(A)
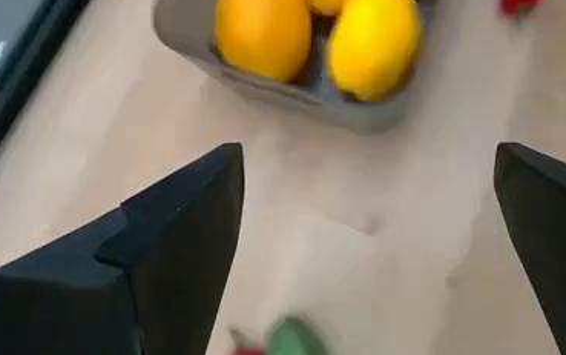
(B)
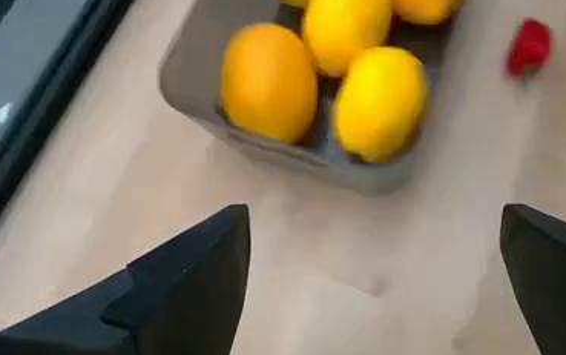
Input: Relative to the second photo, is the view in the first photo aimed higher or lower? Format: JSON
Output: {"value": "lower"}
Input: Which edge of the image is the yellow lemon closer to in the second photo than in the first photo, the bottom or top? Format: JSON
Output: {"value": "bottom"}
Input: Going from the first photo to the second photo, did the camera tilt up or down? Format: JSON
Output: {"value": "up"}
